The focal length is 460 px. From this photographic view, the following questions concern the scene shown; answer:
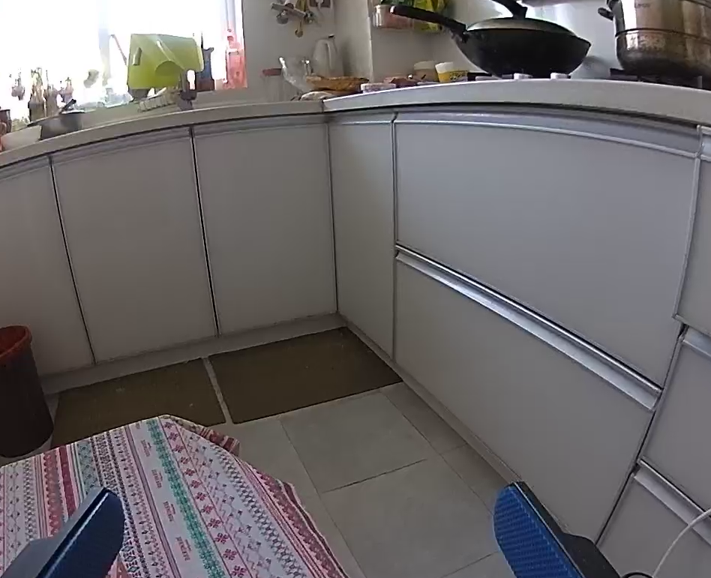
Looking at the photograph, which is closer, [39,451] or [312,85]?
[39,451]

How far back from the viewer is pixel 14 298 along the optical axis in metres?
1.092

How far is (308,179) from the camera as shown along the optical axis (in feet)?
4.564

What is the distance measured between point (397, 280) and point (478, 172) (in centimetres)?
43.1

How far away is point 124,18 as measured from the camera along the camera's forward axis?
4.859 feet

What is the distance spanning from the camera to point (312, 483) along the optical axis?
0.933 m

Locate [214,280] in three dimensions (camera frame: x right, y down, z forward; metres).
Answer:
(-0.427, -0.032, 1.367)

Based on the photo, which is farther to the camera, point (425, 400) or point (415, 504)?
point (425, 400)

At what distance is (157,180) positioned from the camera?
1.201m

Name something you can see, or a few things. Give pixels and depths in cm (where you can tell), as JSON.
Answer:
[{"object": "black wok", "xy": [521, 49], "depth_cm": 88.3}, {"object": "steel steamer pot", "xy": [673, 30]}]

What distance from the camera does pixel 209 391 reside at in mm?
1275

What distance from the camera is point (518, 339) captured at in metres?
0.777

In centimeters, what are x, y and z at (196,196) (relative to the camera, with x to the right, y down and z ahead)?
(-44.7, -27.9, 126.4)

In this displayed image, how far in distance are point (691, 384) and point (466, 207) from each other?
0.519 meters

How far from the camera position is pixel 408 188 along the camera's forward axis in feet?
3.397

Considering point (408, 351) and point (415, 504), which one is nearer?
point (415, 504)

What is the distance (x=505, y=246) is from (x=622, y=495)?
452 mm

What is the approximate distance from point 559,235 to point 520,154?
0.147 meters
